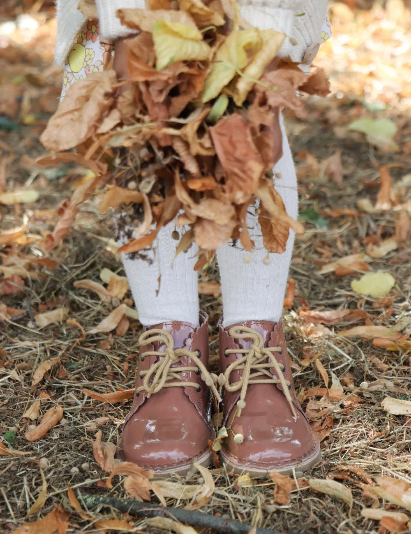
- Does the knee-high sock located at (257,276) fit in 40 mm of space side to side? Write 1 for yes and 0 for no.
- 0
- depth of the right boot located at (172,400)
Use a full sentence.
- Along the camera's viewing axis, the right boot located at (172,400) is 695 mm out.
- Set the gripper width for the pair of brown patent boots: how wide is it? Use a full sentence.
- The real width of the pair of brown patent boots is roughly 145 mm.
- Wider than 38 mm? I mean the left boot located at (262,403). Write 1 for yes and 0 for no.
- 1
